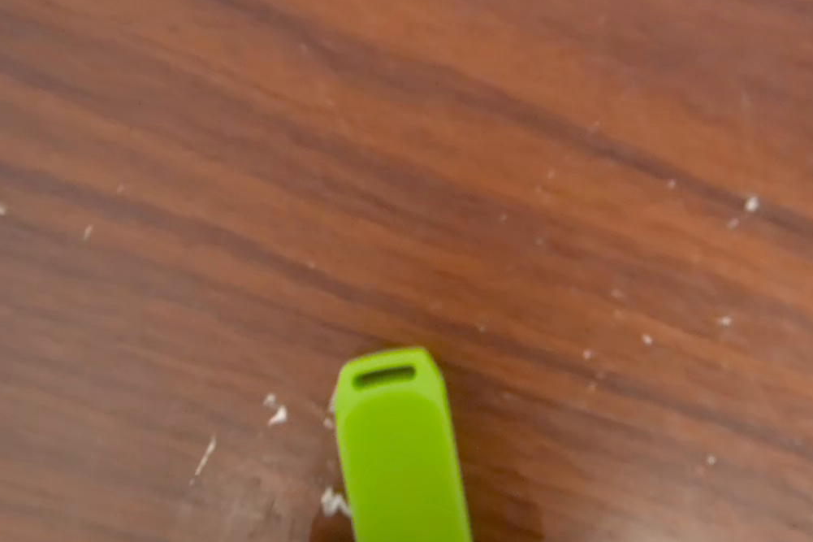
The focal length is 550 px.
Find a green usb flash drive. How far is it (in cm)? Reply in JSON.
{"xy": [393, 412], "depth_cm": 8.2}
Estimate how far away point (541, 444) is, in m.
0.09
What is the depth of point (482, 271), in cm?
8.9
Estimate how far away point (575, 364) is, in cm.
8.9
